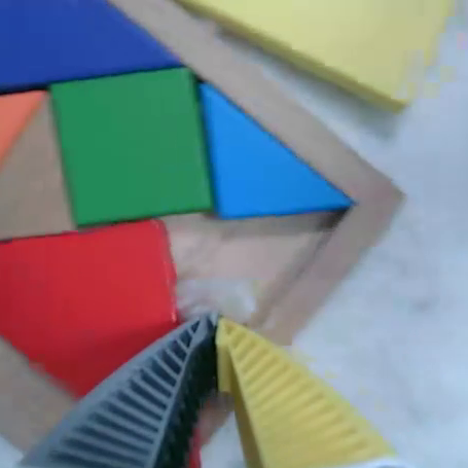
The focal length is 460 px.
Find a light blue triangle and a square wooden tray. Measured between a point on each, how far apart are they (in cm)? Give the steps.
Light blue triangle: pixel (258, 170), depth ~ 11.7 cm
Square wooden tray: pixel (337, 256), depth ~ 12.0 cm
Offset in the image plane ~ 3.0 cm
Depth offset = 12.0 - 11.7 = 0.3 cm
Distance = sqrt(offset in the image plane**2 + depth offset**2) = sqrt(3.0**2 + 0.3**2) = 3.0 cm
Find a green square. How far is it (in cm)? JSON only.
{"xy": [131, 144], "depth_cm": 11.5}
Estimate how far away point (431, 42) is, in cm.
11.4
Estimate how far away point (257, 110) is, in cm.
11.5
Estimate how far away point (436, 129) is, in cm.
12.5
